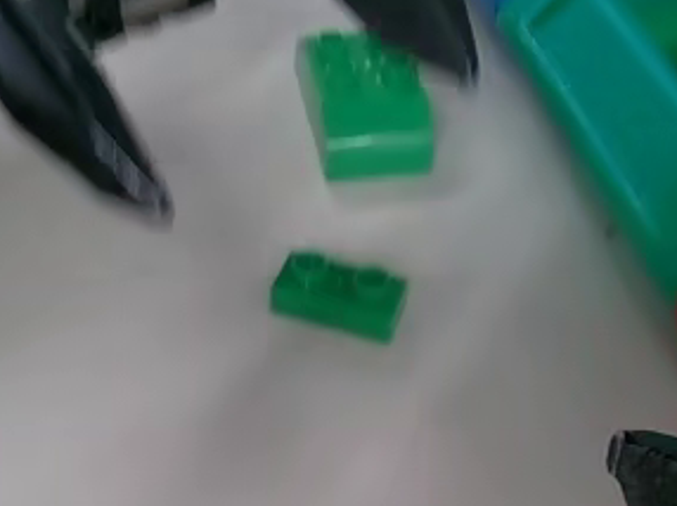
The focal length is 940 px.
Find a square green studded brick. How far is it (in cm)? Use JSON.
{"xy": [365, 95], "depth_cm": 27.4}
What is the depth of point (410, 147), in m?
0.27
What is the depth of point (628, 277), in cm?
24.3
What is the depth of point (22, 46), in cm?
19.0
